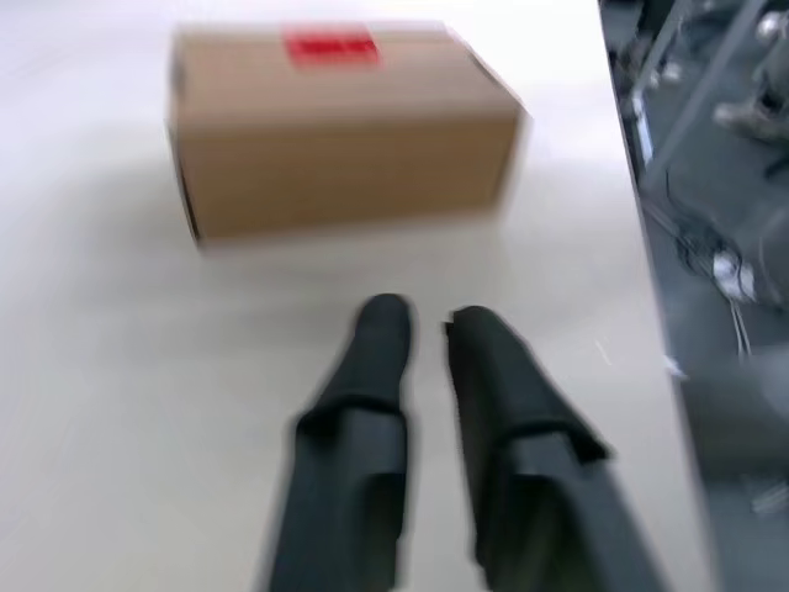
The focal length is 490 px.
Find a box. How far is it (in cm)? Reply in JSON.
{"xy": [338, 126], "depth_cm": 18.8}
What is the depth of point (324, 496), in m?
0.060
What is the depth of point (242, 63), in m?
0.216
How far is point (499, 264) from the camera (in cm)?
22.3
